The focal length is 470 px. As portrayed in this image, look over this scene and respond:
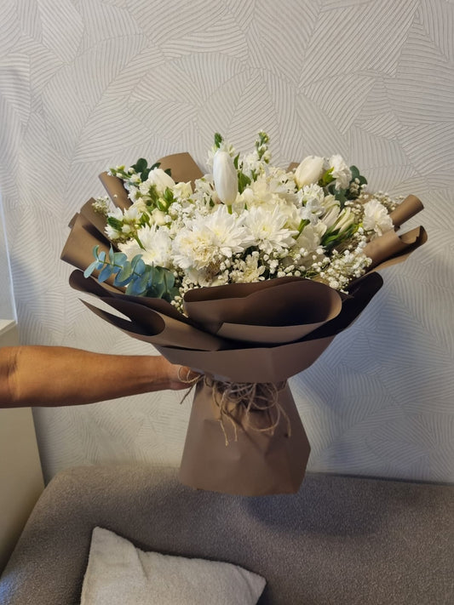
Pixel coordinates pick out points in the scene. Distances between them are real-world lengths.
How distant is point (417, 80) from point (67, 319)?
0.99 m

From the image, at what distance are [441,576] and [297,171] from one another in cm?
94

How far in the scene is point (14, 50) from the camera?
40.6 inches

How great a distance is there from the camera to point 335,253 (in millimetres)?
693

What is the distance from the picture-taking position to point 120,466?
131cm

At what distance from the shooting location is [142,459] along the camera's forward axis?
1.37 m

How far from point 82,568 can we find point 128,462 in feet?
1.10

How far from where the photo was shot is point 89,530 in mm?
1149

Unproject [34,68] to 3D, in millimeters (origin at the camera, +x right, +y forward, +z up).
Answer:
(-427, 1039, 519)

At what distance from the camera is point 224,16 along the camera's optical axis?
0.96 meters

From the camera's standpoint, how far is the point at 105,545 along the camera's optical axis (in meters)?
1.11

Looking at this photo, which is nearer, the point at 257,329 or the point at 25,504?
the point at 257,329

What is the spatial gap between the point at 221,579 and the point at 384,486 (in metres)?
0.47

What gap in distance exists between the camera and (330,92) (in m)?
0.99

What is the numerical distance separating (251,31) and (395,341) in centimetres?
77

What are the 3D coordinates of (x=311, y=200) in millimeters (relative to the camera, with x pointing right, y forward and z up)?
(120, 666, 145)

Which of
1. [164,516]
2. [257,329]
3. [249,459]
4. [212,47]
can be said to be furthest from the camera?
[164,516]

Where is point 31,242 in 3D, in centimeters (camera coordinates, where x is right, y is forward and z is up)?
(-49, 117, 15)

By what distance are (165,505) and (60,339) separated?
51 centimetres

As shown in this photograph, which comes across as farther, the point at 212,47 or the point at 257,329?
the point at 212,47

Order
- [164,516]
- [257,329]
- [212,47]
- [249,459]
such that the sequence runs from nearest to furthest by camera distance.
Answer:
[257,329] → [249,459] → [212,47] → [164,516]

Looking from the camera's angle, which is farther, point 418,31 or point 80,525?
point 80,525

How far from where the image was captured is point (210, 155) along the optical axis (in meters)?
0.74
